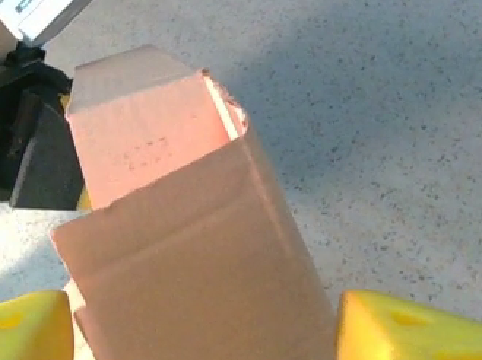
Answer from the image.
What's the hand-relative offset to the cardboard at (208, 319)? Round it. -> right: 0.00 metres, down: 0.01 metres, forward: 0.01 metres
